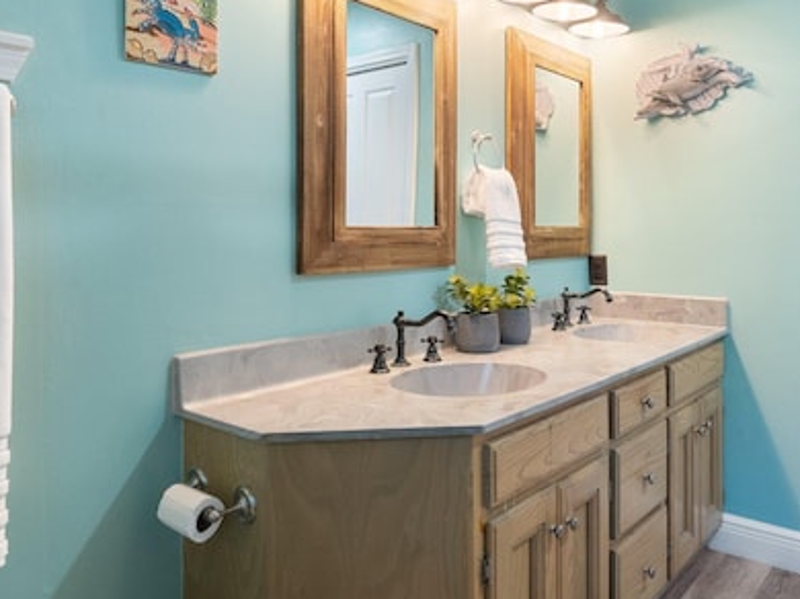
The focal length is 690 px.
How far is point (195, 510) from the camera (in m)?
1.24
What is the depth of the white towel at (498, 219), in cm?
211.5
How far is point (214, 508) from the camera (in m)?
1.28
